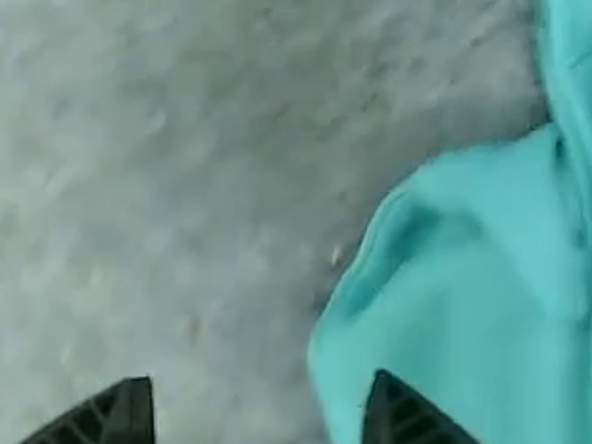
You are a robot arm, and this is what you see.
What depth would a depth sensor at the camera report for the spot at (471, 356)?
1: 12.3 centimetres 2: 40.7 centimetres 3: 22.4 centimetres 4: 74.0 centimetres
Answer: 3
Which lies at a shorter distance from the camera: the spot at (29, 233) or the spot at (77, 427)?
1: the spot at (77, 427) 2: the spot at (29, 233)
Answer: 1
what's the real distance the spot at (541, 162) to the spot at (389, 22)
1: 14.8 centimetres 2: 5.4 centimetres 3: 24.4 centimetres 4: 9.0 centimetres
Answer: 2
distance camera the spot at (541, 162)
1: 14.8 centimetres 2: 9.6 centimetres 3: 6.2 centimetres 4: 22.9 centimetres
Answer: 4
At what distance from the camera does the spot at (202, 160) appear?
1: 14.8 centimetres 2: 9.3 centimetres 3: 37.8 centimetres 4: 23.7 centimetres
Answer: 4
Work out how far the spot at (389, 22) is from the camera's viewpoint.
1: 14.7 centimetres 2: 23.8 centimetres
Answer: 2
